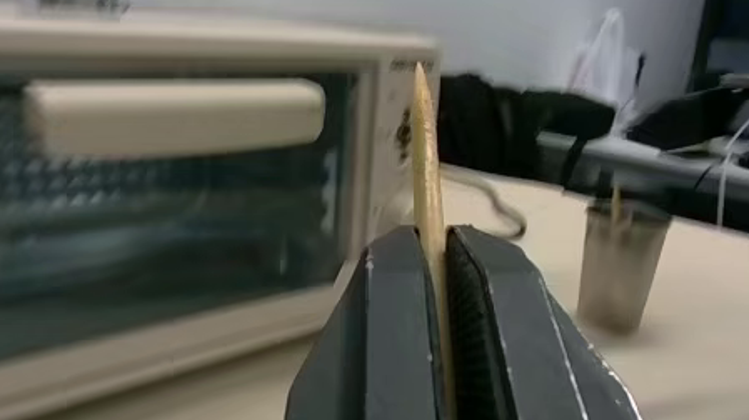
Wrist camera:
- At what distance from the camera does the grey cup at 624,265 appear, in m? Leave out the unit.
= 0.471
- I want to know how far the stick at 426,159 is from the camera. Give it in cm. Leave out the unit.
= 11.0
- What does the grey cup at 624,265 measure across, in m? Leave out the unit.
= 0.052
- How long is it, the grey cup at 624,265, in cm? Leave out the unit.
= 9.8
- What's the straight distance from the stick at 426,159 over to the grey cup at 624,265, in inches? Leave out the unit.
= 15.8
